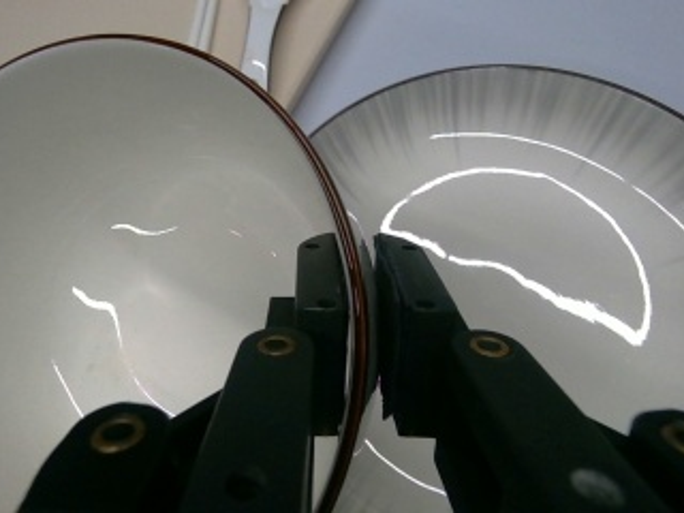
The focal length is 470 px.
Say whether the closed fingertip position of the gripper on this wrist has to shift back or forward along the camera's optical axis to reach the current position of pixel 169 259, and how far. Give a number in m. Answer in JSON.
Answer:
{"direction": "forward", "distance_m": 0.051}

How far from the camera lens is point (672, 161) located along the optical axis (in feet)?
0.558

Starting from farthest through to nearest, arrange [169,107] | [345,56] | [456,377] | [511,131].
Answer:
[345,56], [511,131], [169,107], [456,377]

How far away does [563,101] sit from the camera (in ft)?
0.597

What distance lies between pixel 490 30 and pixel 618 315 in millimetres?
146

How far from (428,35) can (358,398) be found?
0.208m

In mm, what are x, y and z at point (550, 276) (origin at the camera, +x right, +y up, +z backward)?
(79, -8, -180)

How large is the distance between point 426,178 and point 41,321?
0.158 meters

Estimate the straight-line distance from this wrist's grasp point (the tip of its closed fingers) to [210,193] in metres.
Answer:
0.065

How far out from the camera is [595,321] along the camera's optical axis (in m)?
0.173

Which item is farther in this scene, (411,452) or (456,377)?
(411,452)

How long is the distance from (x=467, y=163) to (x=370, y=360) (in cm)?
13.0

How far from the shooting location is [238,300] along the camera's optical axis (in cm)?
16.0

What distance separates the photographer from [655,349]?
166 millimetres

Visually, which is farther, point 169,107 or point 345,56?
point 345,56

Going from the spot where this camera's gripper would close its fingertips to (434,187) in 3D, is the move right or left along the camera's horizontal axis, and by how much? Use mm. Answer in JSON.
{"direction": "right", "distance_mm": 36}

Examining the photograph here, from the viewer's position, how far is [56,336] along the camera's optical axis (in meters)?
0.164

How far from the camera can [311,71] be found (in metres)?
0.229

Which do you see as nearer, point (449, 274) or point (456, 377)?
point (456, 377)

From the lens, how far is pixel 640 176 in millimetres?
177

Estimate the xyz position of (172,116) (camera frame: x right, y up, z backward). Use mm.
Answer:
(-47, 39, -126)

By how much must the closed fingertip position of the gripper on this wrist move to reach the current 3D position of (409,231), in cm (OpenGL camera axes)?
(2.5, 1.7, -8.1)

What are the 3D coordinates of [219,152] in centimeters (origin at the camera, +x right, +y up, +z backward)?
(-3.6, 3.1, -13.5)

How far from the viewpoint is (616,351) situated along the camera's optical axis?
169 millimetres

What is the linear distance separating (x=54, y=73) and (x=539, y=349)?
0.178m

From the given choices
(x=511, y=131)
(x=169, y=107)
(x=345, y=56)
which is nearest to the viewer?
(x=169, y=107)

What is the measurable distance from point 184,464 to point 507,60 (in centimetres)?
22.5
